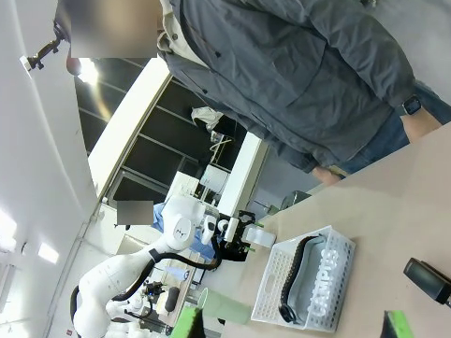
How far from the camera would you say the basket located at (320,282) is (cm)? 66 centimeters
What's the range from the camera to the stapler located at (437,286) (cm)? 40 centimeters
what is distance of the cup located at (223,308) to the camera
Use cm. 100 centimeters
